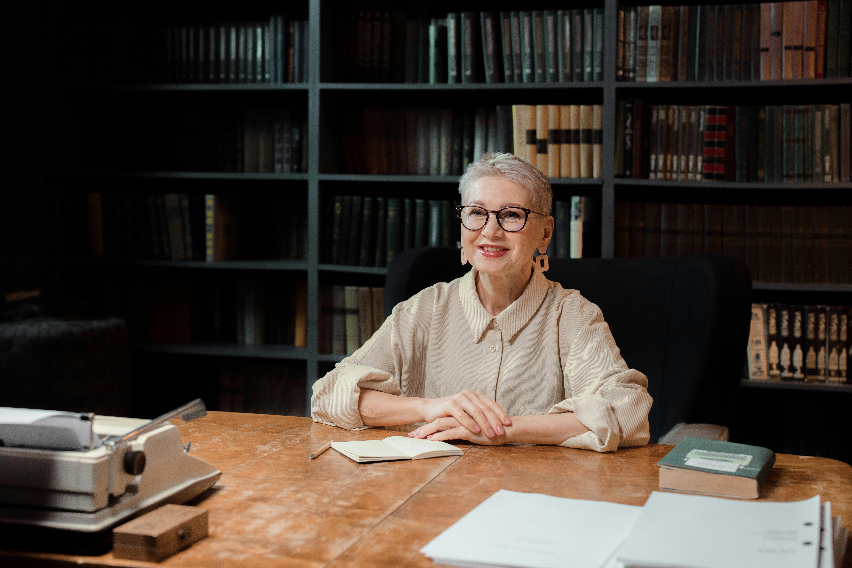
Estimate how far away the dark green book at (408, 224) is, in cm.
288.3
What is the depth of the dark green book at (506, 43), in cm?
275.6
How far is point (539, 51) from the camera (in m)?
2.730
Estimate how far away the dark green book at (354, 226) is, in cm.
291.8
